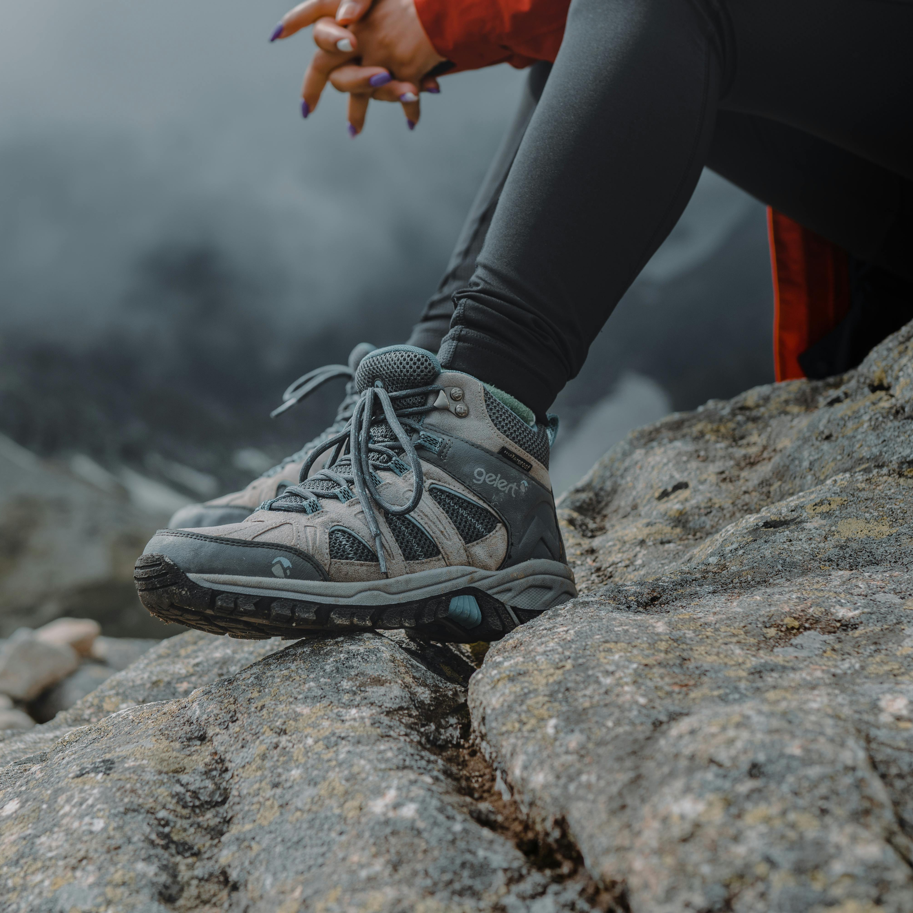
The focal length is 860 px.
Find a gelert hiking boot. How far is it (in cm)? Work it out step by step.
Position in the image: (384, 526)
Endpoints: (146, 604), (545, 468)
Size in pixels = sqrt((545 - 146)**2 + (604 - 468)**2) = 422 px
True size ~ 27.4 cm
Distance from the camera = focal length * true size / size in pixels = 860 * 27.4 / 422 = 55.8 cm
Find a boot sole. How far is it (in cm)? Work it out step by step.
Position in the image: (352, 604)
Endpoints: (142, 600), (565, 600)
Size in pixels = 565 - 142 = 423 px
True size ~ 26.1 cm
Distance from the camera = focal length * true size / size in pixels = 860 * 26.1 / 423 = 53.1 cm
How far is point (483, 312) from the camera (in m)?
0.582
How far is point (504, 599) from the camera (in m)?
0.566
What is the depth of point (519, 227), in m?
0.574
